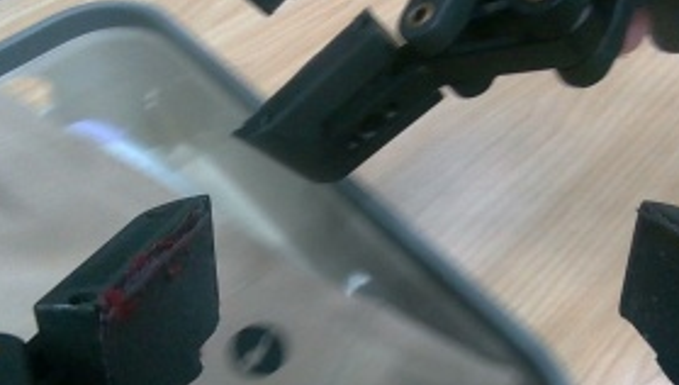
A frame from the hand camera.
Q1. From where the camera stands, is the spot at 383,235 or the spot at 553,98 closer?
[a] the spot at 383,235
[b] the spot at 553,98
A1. a

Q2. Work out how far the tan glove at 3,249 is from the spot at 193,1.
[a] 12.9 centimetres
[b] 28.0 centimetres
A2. b

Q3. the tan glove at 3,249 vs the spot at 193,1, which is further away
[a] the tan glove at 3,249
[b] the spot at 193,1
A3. b

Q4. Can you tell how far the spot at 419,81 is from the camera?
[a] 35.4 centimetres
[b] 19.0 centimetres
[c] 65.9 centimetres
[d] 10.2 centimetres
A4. d

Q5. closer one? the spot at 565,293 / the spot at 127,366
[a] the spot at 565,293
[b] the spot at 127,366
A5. b

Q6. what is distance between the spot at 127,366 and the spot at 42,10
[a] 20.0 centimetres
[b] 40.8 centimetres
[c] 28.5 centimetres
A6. b

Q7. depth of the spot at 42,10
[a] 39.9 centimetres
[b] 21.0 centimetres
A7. a

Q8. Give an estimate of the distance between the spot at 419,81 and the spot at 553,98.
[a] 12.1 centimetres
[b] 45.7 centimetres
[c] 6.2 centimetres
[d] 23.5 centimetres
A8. d

